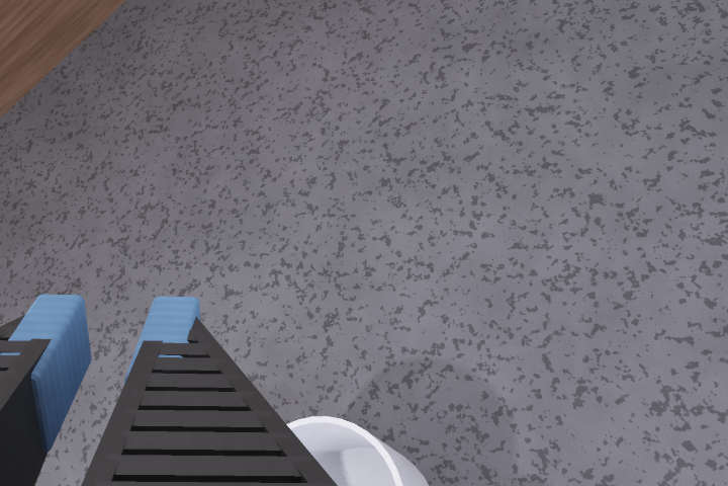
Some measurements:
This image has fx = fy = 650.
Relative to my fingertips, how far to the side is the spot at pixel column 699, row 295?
255 millimeters right, more or less.
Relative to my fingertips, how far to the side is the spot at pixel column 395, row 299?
100 millimeters right, more or less.
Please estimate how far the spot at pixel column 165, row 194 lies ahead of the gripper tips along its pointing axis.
406 millimeters ahead.
